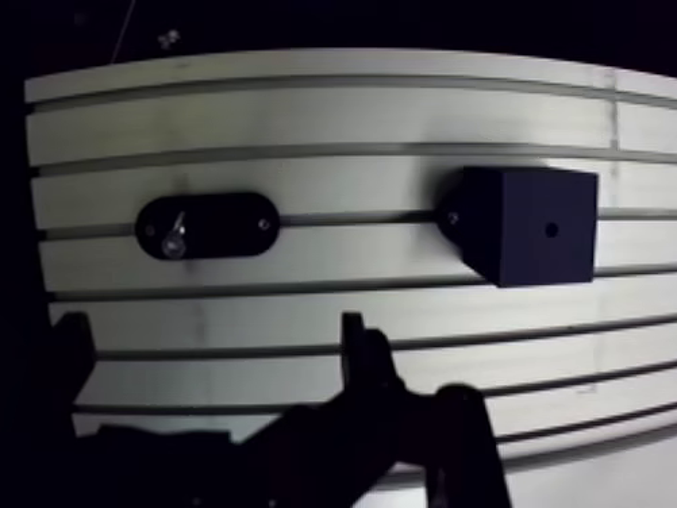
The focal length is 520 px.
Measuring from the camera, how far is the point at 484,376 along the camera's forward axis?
0.41 m

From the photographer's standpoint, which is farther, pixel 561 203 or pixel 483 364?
pixel 483 364

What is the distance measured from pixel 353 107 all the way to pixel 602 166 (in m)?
0.21

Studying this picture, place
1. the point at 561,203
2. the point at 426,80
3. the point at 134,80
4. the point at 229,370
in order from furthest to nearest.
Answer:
1. the point at 229,370
2. the point at 426,80
3. the point at 134,80
4. the point at 561,203

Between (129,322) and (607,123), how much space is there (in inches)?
16.45

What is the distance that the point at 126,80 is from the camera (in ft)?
1.11

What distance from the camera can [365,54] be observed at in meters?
0.35

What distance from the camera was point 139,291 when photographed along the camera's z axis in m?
0.38

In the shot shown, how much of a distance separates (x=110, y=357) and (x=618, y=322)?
0.44 m

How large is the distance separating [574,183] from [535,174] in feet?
0.10

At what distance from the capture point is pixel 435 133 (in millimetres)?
369

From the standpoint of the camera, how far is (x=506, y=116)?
1.217 feet

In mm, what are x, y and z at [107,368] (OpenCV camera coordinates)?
(-186, 92, 382)

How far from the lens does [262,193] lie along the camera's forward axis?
36.5cm

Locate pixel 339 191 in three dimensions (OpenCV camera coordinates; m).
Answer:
(0.001, -0.045, 0.372)

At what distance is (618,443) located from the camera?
1.453ft

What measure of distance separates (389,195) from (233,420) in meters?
0.22

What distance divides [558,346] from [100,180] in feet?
1.30

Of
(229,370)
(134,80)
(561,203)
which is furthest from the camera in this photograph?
(229,370)

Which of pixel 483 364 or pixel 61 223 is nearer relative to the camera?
pixel 61 223

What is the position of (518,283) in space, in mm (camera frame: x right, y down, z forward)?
(117, 18, 323)

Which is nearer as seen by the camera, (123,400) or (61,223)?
(61,223)

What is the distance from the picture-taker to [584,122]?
0.38 metres
